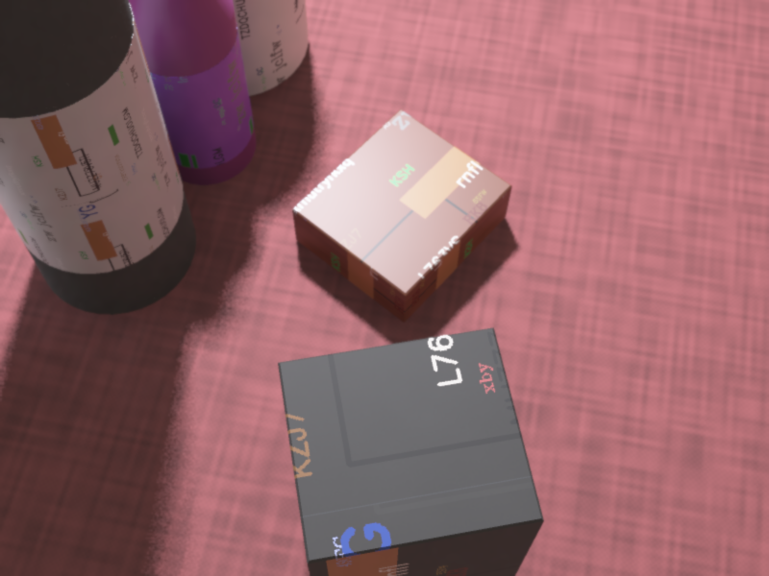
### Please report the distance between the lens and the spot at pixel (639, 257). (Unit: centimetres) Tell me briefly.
50.5 centimeters from the camera.

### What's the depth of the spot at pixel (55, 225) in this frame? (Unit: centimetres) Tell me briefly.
Estimated at 41.7 centimeters.

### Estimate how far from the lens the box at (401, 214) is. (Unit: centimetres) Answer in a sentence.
It's about 48.1 centimeters away.

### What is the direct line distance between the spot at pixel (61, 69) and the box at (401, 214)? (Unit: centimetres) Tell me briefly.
approx 18.4 centimeters

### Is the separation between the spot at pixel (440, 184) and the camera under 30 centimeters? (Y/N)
N

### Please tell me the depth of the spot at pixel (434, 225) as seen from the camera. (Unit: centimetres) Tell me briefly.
Looks like 47.9 centimeters.

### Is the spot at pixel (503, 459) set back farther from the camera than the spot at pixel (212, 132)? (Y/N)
N

